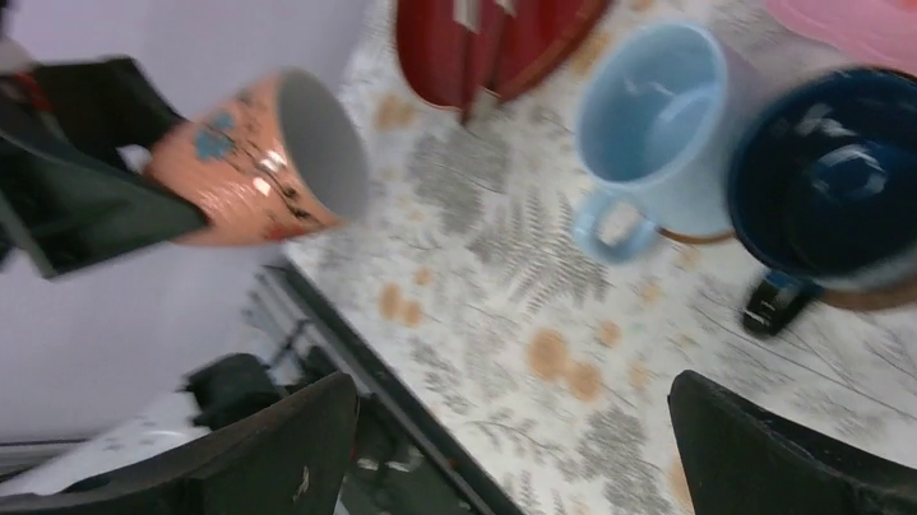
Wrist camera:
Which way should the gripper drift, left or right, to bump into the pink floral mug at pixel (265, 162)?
left
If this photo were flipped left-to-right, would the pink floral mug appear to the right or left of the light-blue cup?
right
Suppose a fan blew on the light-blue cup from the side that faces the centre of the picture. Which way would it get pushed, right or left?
right
